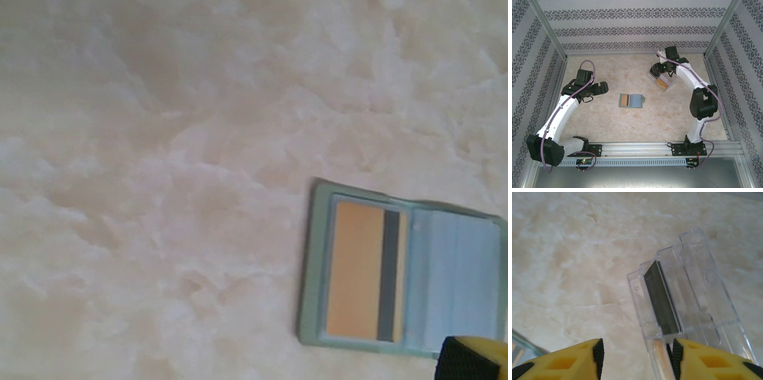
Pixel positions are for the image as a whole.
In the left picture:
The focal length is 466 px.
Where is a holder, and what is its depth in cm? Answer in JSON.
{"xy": [468, 278], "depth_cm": 31.8}
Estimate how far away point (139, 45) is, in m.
0.295
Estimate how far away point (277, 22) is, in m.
0.320
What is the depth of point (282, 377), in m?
0.288
